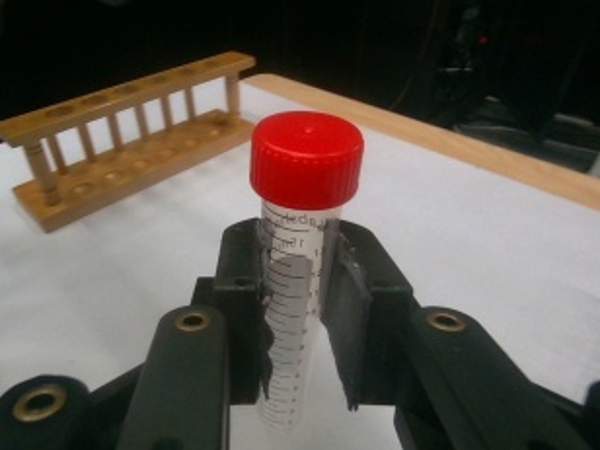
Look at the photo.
For the wooden tube rack, the width is 9 centimetres.
Comparing the wooden tube rack with the small red cap, the object at greater depth is the wooden tube rack.
The small red cap at column 306, row 160 and the wooden tube rack at column 71, row 189 sit about 35 centimetres from each other.
